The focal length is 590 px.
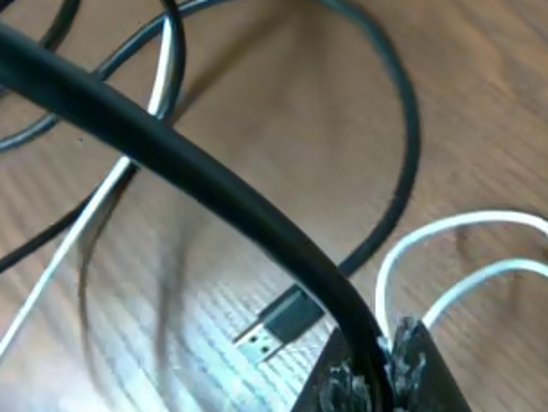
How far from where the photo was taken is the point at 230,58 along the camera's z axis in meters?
0.243

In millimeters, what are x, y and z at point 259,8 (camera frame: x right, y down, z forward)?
(-6, -83, 244)

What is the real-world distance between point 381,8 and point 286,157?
7.1cm

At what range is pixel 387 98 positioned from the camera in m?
0.217

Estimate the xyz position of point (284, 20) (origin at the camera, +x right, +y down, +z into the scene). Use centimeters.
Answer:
(0.5, -7.6, 23.9)

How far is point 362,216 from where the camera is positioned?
211 millimetres

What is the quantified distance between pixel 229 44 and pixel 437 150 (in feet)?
0.322

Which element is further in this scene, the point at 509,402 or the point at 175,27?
the point at 175,27

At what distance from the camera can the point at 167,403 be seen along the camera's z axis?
0.221 metres

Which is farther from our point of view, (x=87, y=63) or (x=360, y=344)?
(x=87, y=63)

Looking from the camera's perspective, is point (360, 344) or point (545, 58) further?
point (545, 58)

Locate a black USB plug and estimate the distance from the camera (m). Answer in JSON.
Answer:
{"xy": [275, 322], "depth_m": 0.205}

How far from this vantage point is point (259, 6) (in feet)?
0.800

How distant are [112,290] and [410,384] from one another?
177 millimetres

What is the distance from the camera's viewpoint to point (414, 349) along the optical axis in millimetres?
85

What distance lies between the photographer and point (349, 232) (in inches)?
8.32

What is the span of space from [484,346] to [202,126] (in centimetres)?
13.6

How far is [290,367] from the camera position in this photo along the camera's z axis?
0.685 feet
